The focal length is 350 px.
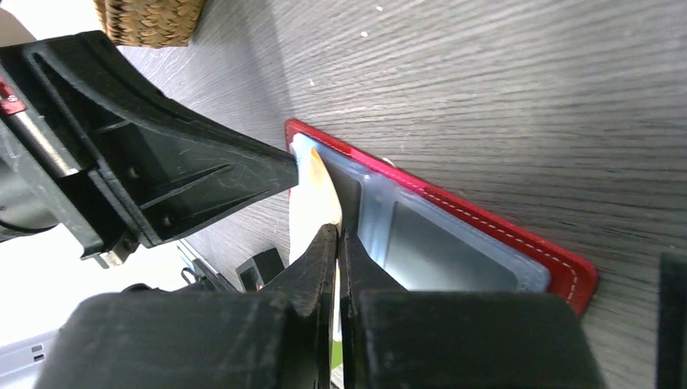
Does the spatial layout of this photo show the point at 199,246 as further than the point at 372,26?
Yes

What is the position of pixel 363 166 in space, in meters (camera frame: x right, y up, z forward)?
(0.008, 0.013, 0.153)

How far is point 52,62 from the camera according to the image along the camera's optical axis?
13.3cm

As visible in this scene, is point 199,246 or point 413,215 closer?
point 413,215

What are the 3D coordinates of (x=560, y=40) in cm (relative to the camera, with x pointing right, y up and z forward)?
(5.1, 3.7, 8.3)

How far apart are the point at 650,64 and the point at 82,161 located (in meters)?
0.191

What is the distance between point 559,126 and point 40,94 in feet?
0.598

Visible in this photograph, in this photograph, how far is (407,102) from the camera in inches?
4.98

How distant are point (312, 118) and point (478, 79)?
0.315ft

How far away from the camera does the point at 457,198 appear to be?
0.121 metres

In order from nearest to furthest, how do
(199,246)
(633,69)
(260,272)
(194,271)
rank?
1. (633,69)
2. (260,272)
3. (199,246)
4. (194,271)

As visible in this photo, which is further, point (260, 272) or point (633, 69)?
point (260, 272)

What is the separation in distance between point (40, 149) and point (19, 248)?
0.682 m

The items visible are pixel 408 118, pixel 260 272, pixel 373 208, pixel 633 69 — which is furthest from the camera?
pixel 260 272

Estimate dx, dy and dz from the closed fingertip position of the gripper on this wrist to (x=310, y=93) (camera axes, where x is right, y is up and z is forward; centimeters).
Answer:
(-1.4, 6.8, 2.6)

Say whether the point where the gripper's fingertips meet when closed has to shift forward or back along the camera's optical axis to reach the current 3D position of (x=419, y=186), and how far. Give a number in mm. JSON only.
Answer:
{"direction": "back", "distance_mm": 18}

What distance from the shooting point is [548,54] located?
8.6 centimetres

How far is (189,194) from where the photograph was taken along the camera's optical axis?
18.3cm

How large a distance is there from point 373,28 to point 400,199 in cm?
6.5

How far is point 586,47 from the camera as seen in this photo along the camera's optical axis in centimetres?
7.9

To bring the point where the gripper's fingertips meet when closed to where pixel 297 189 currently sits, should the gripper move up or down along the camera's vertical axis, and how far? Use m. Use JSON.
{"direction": "up", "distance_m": 0.021}

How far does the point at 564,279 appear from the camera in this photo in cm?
9.6

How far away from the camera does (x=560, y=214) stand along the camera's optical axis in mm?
95

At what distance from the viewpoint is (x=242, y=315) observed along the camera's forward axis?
3.3cm

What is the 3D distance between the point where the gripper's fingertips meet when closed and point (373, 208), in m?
0.019

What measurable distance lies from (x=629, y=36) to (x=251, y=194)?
0.542 feet

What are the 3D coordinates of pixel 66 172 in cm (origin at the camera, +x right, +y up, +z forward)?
(-11.9, 1.0, 14.8)
